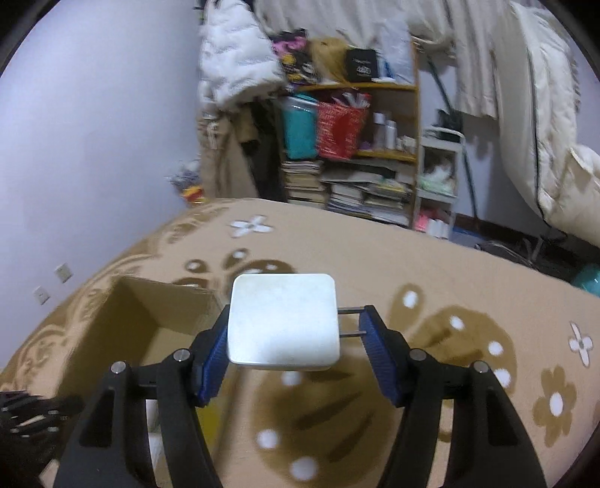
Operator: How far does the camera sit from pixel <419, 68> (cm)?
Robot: I'd estimate 75.1 cm.
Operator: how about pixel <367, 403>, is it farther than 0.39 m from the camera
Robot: no
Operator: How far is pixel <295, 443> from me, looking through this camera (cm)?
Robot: 16.5 cm from the camera.
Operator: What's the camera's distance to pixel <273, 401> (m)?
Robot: It's 0.203 m away.
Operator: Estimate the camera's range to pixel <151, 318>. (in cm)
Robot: It's about 25.8 cm away.
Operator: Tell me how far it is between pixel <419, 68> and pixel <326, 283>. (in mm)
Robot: About 1245 mm, straight-line.
